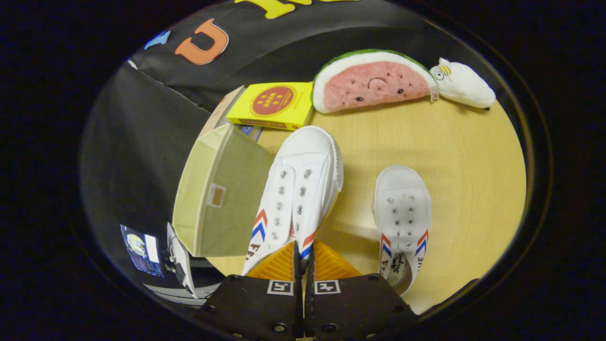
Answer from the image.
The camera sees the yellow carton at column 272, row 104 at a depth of 37.2 centimetres.
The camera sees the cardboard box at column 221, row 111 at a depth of 45.2 centimetres.
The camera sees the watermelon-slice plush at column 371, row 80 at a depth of 22.0 centimetres.
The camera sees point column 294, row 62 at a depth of 40.9 centimetres.
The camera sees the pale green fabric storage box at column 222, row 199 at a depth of 23.9 centimetres.
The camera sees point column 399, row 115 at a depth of 26.4 centimetres.
